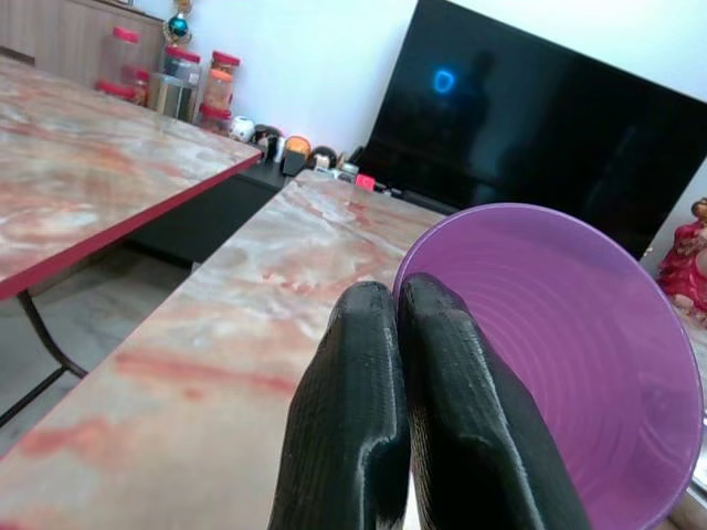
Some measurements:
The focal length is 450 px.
Prompt: Which of pixel column 148, row 370 and pixel column 133, row 138 is at the front, depth-wise?
Response: Pixel column 148, row 370.

Prompt: Which is nearer to the camera, would you say: pixel column 22, row 151 or pixel column 75, row 426?
Response: Pixel column 75, row 426.

Prompt: How far back from the lens is pixel column 544, row 338?
Response: 133 millimeters.

Prompt: For this image, determine the depth of pixel column 137, row 163.
Response: 649 millimeters.

Prompt: Please report the distance between the lens and pixel column 542, row 422.
Response: 60 millimeters.

Prompt: Can you estimate how far pixel column 542, row 422 is from pixel column 133, row 138?
Response: 849 millimeters.

